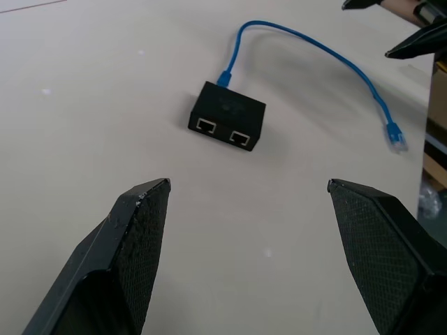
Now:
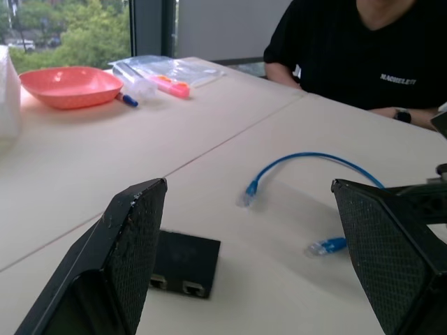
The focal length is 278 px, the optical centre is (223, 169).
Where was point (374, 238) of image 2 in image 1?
on the gripper
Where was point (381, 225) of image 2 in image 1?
on the gripper
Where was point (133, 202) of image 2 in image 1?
on the gripper
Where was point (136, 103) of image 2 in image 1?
out of view
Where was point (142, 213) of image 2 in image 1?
on the gripper
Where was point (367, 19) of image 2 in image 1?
out of view
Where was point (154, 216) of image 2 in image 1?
on the gripper
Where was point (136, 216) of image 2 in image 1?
on the gripper
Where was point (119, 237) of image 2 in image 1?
on the gripper
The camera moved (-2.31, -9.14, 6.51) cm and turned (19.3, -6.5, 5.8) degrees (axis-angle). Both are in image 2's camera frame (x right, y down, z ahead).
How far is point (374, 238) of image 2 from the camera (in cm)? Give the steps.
Match in image 1: it moves with the camera, so can't triangulate
Estimated depth ≈ 7.4 cm
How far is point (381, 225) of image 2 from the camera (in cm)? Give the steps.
Match in image 1: it moves with the camera, so can't triangulate
Estimated depth ≈ 7.1 cm
